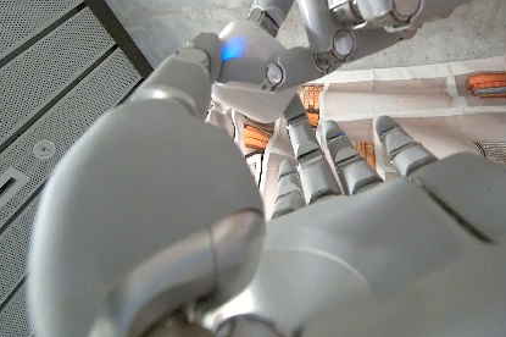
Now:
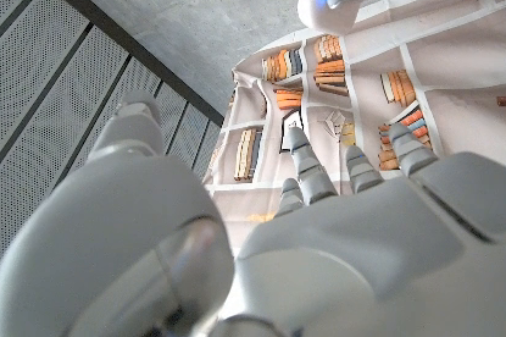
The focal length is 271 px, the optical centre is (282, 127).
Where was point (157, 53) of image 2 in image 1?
[145, 51]
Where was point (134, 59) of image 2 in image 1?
[120, 50]
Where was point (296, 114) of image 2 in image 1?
[259, 156]
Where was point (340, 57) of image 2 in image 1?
[317, 112]
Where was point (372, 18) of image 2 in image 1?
[355, 84]
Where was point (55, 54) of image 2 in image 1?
[35, 22]
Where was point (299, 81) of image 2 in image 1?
[272, 122]
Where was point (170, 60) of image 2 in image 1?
[156, 61]
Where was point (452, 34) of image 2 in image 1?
[423, 123]
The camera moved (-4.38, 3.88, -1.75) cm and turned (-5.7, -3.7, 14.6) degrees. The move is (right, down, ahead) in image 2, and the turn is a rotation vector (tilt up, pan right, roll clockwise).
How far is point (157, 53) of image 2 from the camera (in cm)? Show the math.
Match in image 1: (145, 51)
Lens distortion: small, but non-square pixels can throw off triangulation
Depth ≈ 142.3 cm
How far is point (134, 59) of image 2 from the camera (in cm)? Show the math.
Match in image 1: (120, 50)
Lens distortion: small, but non-square pixels can throw off triangulation
Depth ≈ 135.0 cm
